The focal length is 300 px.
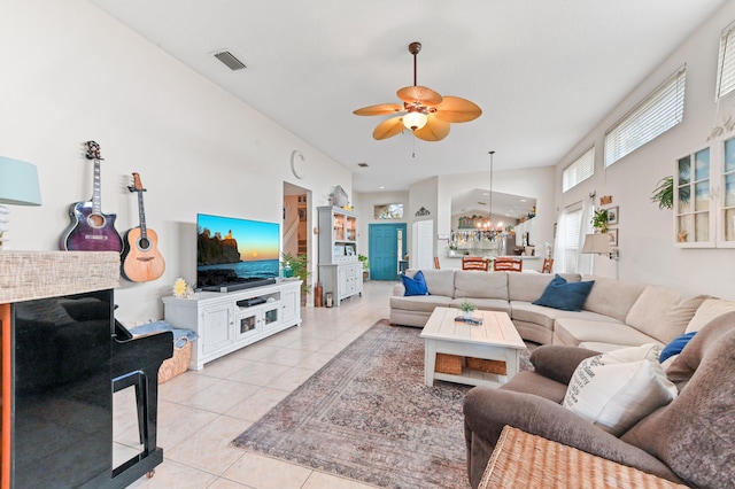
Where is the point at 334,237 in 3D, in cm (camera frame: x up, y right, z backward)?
(14, -63, -573)

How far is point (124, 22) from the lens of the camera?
246 cm

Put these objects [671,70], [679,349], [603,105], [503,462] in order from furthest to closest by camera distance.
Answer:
1. [603,105]
2. [671,70]
3. [679,349]
4. [503,462]

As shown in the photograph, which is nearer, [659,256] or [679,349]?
[679,349]

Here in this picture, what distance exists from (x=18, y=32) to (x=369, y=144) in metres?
4.01

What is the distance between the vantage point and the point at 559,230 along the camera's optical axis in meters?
5.91

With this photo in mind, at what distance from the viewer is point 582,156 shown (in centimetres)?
499

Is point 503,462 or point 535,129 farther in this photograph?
point 535,129

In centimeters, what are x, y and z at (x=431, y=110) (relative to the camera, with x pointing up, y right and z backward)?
(117, 56, -261)

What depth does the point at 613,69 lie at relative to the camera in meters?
3.00

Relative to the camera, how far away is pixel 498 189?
7.01 metres

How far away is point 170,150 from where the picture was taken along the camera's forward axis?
9.58ft

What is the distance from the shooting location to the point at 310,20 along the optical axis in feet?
7.73

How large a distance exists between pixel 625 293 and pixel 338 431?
10.3 ft

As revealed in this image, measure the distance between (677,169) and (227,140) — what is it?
4.54 m

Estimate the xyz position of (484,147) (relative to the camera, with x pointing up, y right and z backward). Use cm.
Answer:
(174, 209, -535)

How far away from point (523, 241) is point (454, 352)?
6954 mm

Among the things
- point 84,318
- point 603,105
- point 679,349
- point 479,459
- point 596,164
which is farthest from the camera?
point 596,164

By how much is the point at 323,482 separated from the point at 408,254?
768 centimetres

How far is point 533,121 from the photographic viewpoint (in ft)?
13.9

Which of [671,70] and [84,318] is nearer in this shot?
[84,318]

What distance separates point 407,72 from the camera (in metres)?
3.07

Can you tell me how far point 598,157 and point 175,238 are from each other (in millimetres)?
5604
